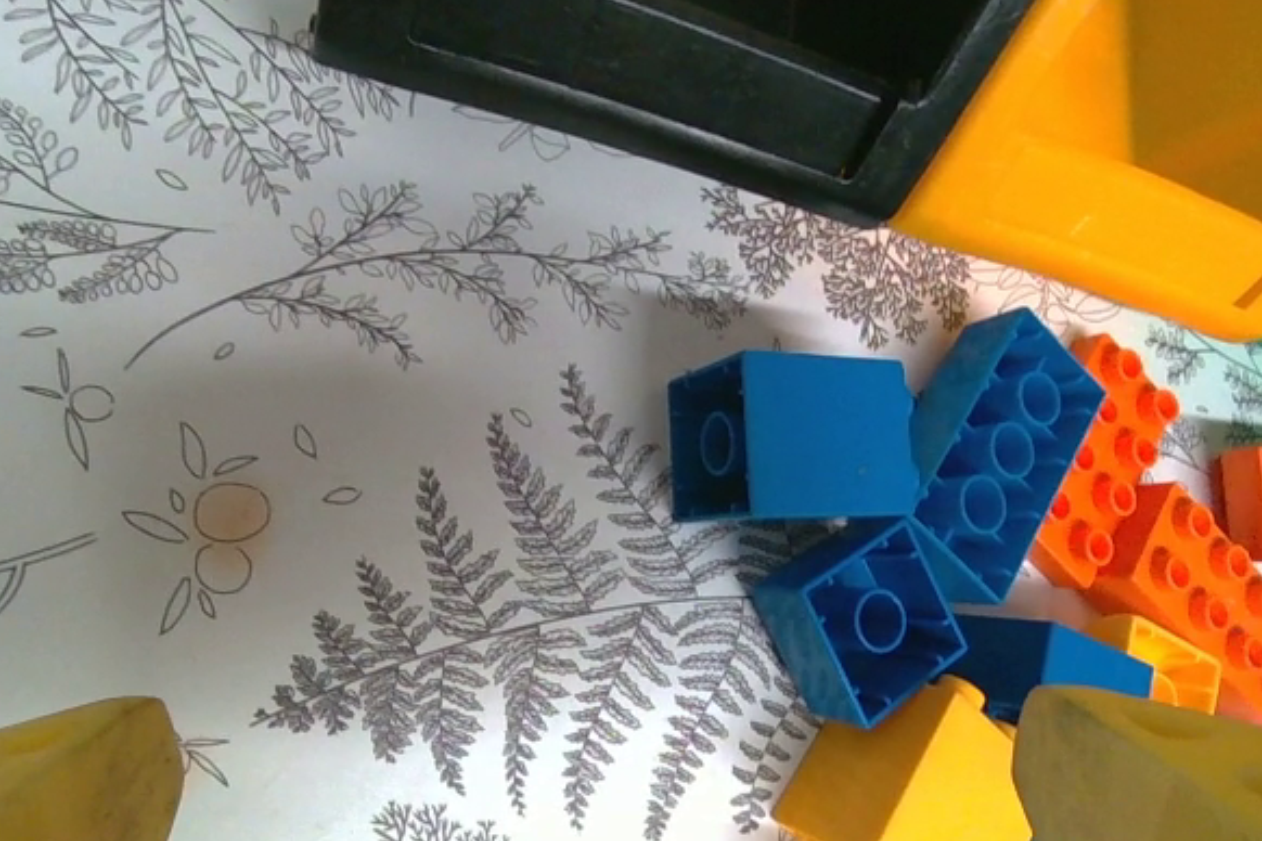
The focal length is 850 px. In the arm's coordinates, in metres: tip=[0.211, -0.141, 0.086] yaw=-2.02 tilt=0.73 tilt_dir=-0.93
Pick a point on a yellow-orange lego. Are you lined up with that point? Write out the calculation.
Yellow-orange lego: at (907, 805)
Spot straight below the gripper: (443, 668)
Gap right in the picture ≈ 0.081 m
Gap up in the picture ≈ -0.026 m
Picture right, in the arm's axes = (cos(yaw), sin(yaw)) = (cos(-2.02), sin(-2.02)) = (-0.434, -0.901)
Picture up, in the arm's axes = (-sin(yaw), cos(yaw)) = (0.901, -0.434)
Move = gap right × picture right + gap up × picture up = 0.081 × (-0.434, -0.901) + (-0.026) × (0.901, -0.434) = (-0.059, -0.062) m
Target = tip + move = (0.211, -0.141) + (-0.059, -0.062) = (0.152, -0.203) m
Length of the move = √((-0.059)² + (-0.062)²) = 0.086 m
Lined up (within 0.02 m)? 0.086 ≥ 0.02, so no
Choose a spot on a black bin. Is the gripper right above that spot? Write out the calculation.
Black bin: at (792, 50)
Spot straight below the gripper: (443, 668)
Gap right in the picture ≈ 0.052 m
Gap up in the picture ≈ 0.113 m
Picture right, in the arm's axes = (cos(yaw), sin(yaw)) = (cos(-2.02), sin(-2.02)) = (-0.434, -0.901)
Picture up, in the arm's axes = (-sin(yaw), cos(yaw)) = (0.901, -0.434)
Move = gap right × picture right + gap up × picture up = 0.052 × (-0.434, -0.901) + 0.113 × (0.901, -0.434) = (0.079, -0.096) m
Target = tip + move = (0.211, -0.141) + (0.079, -0.096) = (0.290, -0.237) m
Length of the move = √(0.079² + (-0.096)²) = 0.124 m
Lined up (within 0.02 m)? 0.124 ≥ 0.02, so no
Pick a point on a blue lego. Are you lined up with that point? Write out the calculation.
Blue lego: at (859, 620)
Spot straight below the gripper: (443, 668)
Gap right in the picture ≈ 0.086 m
Gap up in the picture ≈ 0.007 m
Picture right, in the arm's axes = (cos(yaw), sin(yaw)) = (cos(-2.02), sin(-2.02)) = (-0.434, -0.901)
Picture up, in the arm's axes = (-sin(yaw), cos(yaw)) = (0.901, -0.434)
Move = gap right × picture right + gap up × picture up = 0.086 × (-0.434, -0.901) + 0.007 × (0.901, -0.434) = (-0.031, -0.081) m
Target = tip + move = (0.211, -0.141) + (-0.031, -0.081) = (0.180, -0.222) m
Length of the move = √((-0.031)² + (-0.081)²) = 0.087 m
Lined up (within 0.02 m)? 0.087 ≥ 0.02, so no
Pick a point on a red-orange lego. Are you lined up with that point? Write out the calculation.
Red-orange lego: at (1096, 497)
Spot straight below the gripper: (443, 668)
Gap right in the picture ≈ 0.165 m
Gap up in the picture ≈ 0.035 m
Picture right, in the arm's axes = (cos(yaw), sin(yaw)) = (cos(-2.02), sin(-2.02)) = (-0.434, -0.901)
Picture up, in the arm's axes = (-sin(yaw), cos(yaw)) = (0.901, -0.434)
Move = gap right × picture right + gap up × picture up = 0.165 × (-0.434, -0.901) + 0.035 × (0.901, -0.434) = (-0.040, -0.164) m
Target = tip + move = (0.211, -0.141) + (-0.040, -0.164) = (0.171, -0.305) m
Length of the move = √((-0.040)² + (-0.164)²) = 0.169 m
Lined up (within 0.02 m)? 0.169 ≥ 0.02, so no
